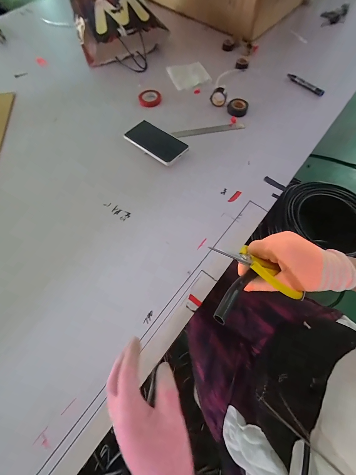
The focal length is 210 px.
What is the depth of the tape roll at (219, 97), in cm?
58.6
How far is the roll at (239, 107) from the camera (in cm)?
58.1
